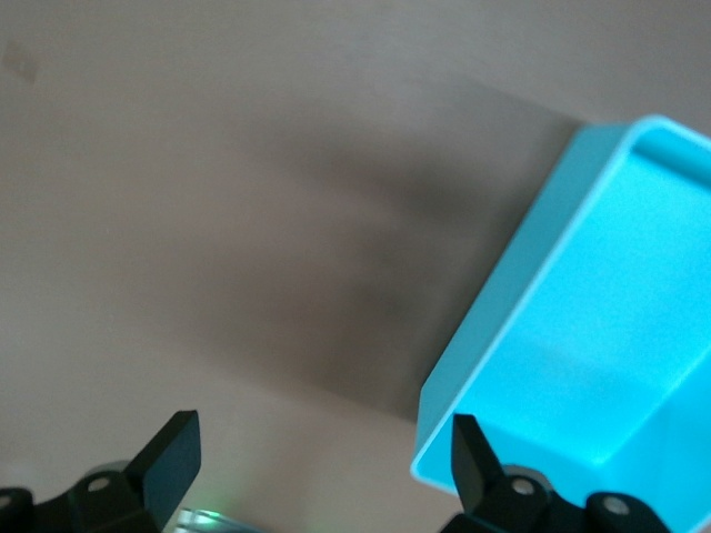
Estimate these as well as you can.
> For my depth test, please say which of the point at [520, 262] and the point at [207, 189] is the farther object.
the point at [207, 189]
> Can you measure the point at [151, 343] to the point at [331, 231] (mm)?
239 millimeters
> Compute the depth of the point at [331, 231] in camera coordinates. (in mm)
396 millimeters
> What is the distance between the camera and the point at [91, 138] (mm)?
383 millimeters
> Give me the range from the camera to the point at [694, 313]. (in mm)
393 millimeters
> Measure how far the point at [410, 229] and the point at [91, 138] are from each other. (in mm)
298 millimeters
